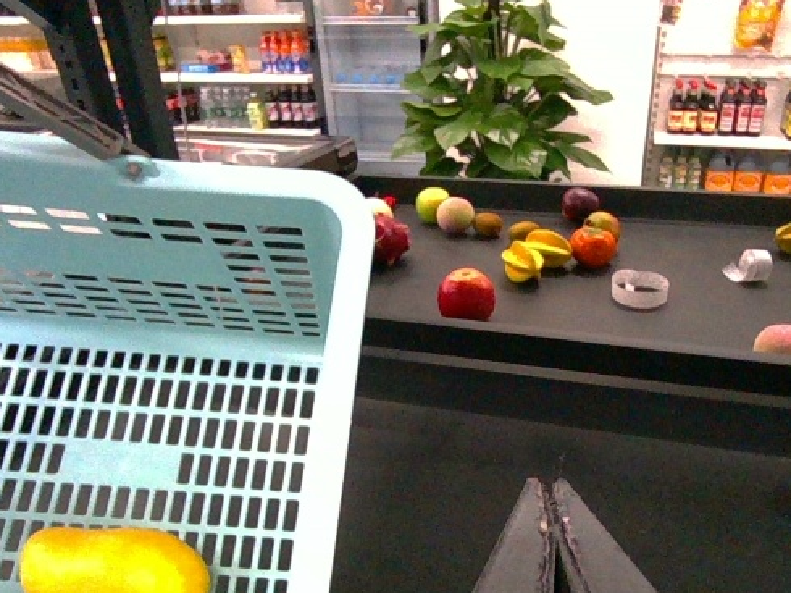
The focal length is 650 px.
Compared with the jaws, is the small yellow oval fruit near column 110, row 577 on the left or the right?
left
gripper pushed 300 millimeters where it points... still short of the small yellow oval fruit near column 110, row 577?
no
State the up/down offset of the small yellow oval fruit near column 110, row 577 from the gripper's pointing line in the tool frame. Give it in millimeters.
260 down
